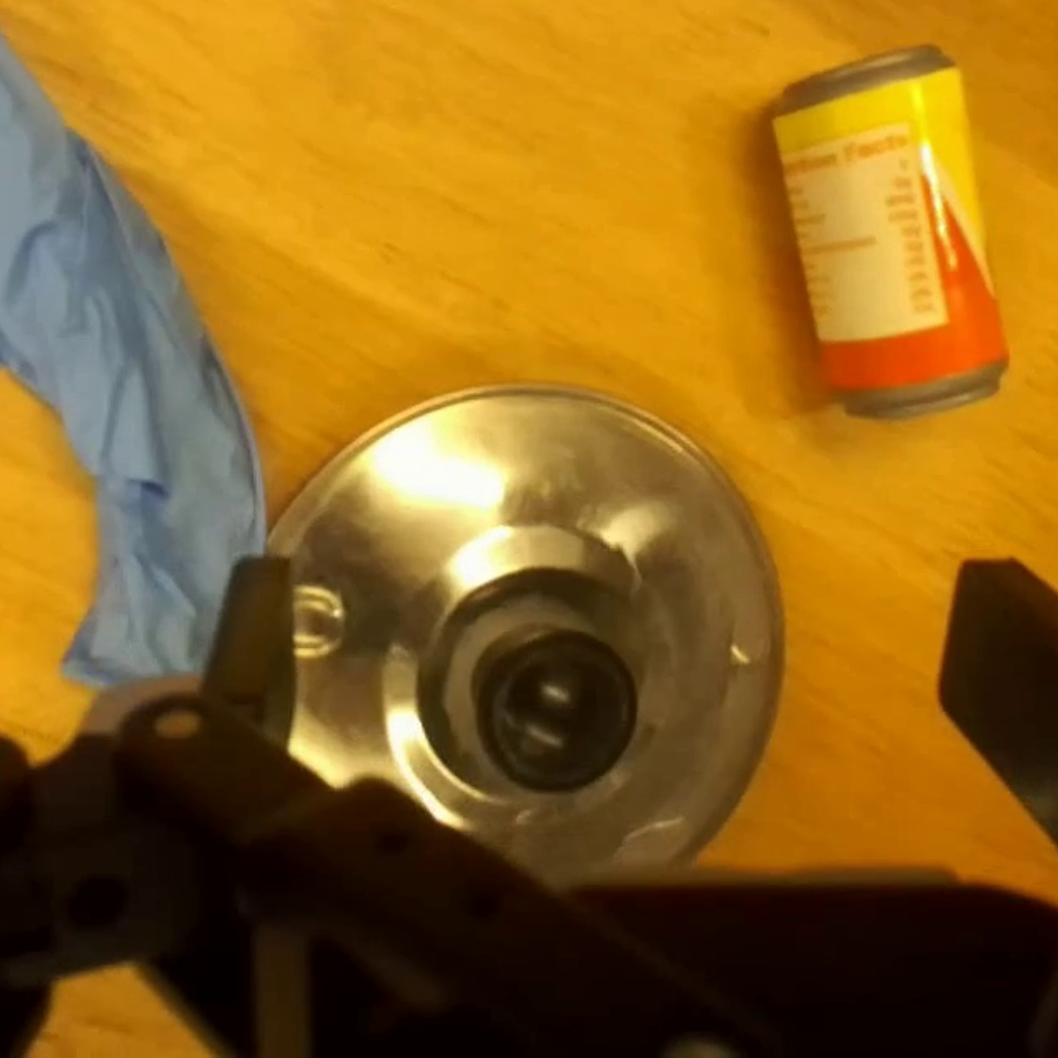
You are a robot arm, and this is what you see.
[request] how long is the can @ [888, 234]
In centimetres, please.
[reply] The overall length of the can @ [888, 234] works out to 5.5 cm.
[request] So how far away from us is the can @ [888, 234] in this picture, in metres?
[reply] The estimated depth of the can @ [888, 234] from the camera is 0.188 m.
